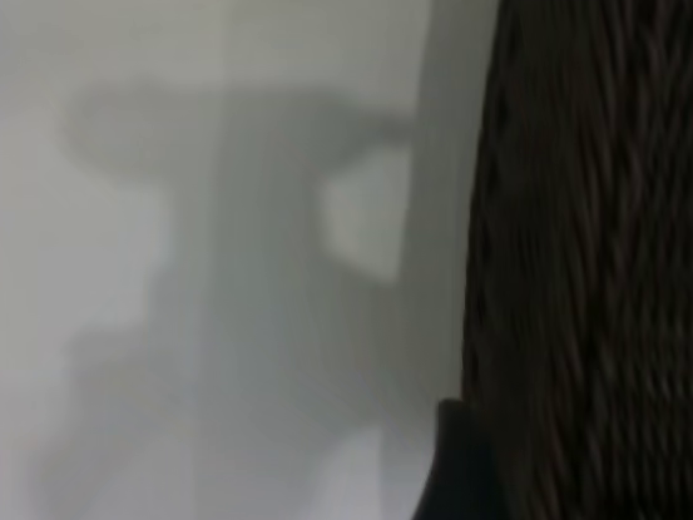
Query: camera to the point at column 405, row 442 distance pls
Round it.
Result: 0.28 metres
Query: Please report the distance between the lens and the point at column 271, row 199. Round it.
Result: 0.26 metres
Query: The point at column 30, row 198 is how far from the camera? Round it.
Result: 0.25 metres
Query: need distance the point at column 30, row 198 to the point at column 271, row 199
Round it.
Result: 0.08 metres
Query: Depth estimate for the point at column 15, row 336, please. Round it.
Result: 0.25 metres
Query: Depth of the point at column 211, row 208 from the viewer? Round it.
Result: 0.26 metres
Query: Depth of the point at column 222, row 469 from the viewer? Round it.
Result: 0.27 metres
